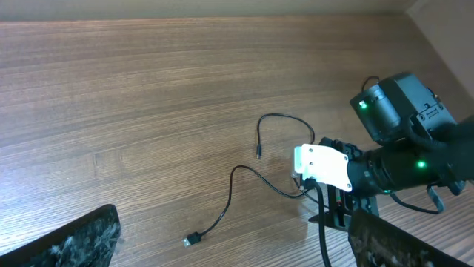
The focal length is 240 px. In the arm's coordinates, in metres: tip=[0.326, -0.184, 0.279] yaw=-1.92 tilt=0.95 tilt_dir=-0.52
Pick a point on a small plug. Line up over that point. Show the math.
Small plug: pixel (193, 238)
Going straight down, the gripper lands at: (190, 245)
Gap right in the picture ≈ 0.004 m
Gap up in the picture ≈ 0.009 m
Picture right, in the arm's axes = (cos(yaw), sin(yaw)) = (cos(-1.92), sin(-1.92)) = (-0.342, -0.940)
Picture up, in the arm's axes = (-sin(yaw), cos(yaw)) = (0.940, -0.342)
Move = gap right × picture right + gap up × picture up = 0.004 × (-0.342, -0.940) + 0.009 × (0.940, -0.342) = (0.007, -0.007) m
New position = tip + move = (0.326, -0.184) + (0.007, -0.007) = (0.333, -0.191) m
Distance to move = √(0.007² + (-0.007)²) = 0.010 m
Lined up before moving (within 0.02 m)? 0.010 < 0.02, so yes
